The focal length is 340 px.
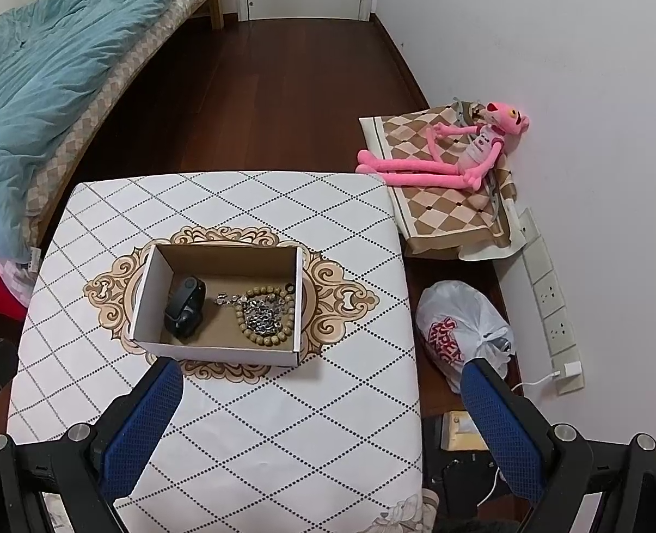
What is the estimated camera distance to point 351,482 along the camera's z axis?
0.316 meters

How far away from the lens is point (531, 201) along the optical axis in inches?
27.70

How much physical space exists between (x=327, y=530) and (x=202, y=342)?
0.268 meters

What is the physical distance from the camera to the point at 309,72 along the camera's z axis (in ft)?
4.960

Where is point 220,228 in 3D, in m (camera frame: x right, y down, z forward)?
(-0.155, -0.054, 0.467)

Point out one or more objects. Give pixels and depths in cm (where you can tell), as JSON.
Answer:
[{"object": "black wristband", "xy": [185, 306], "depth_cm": 35.2}, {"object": "pink plush toy", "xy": [481, 151], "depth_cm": 75.6}, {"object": "wooden bead bracelet", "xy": [268, 314]}, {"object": "white plastic bag", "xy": [460, 330], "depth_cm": 68.9}, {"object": "patterned table", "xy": [269, 439], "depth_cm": 33.6}, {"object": "open cardboard box", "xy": [147, 295], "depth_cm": 34.5}]

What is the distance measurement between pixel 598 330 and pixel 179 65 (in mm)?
2146

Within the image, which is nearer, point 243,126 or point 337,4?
point 243,126

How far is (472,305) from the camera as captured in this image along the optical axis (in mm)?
768

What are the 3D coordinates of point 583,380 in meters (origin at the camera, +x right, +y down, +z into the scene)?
(0.524, 0.232, 0.511)

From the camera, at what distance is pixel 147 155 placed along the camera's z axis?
115.7cm

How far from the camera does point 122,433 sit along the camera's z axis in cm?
6.8

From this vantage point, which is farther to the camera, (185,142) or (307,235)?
(185,142)

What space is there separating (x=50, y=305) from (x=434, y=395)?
0.849 metres

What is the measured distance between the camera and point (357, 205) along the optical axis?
503mm

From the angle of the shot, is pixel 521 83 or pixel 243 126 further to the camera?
pixel 243 126

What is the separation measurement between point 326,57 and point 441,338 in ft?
5.344

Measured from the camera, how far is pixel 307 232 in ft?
1.550
